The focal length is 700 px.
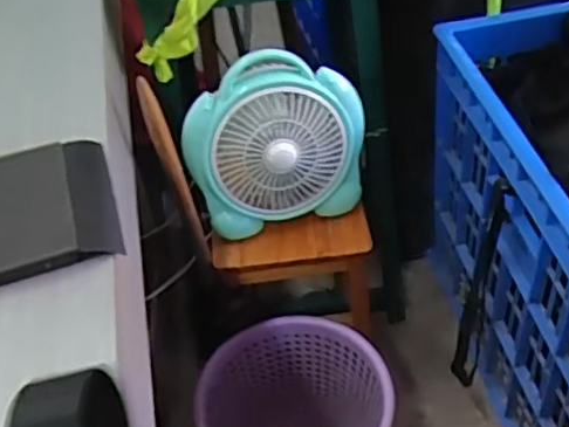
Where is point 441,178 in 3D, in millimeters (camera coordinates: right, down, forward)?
(271, -60, 1200)

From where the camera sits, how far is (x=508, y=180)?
0.879 metres

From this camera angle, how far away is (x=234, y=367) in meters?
1.043

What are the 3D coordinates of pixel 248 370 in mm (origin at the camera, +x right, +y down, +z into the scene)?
(-54, 240, 1063)

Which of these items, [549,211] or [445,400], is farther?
[445,400]

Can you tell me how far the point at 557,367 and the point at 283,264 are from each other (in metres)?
0.383

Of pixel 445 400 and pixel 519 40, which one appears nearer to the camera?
pixel 519 40

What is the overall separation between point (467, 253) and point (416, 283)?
277 mm

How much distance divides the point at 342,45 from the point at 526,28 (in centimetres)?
46.9

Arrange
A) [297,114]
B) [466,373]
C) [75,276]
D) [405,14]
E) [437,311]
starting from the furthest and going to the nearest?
[437,311] > [466,373] > [405,14] > [297,114] > [75,276]

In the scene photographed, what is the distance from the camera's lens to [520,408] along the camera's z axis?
102.8 cm

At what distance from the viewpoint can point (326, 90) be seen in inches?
35.96

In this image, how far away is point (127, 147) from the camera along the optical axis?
2.663ft

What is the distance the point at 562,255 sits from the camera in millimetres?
781

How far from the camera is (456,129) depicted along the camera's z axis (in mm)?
1074

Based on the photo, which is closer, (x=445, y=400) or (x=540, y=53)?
(x=540, y=53)

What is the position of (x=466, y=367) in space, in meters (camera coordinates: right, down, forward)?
(0.307, 0.260, 1.162)

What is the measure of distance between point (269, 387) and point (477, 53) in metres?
0.611

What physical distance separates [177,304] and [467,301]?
1.600 feet

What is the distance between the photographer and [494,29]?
1.029m

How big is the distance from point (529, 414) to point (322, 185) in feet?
1.476

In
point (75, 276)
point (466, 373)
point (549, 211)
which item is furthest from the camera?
point (466, 373)

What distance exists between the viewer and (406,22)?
39.71 inches
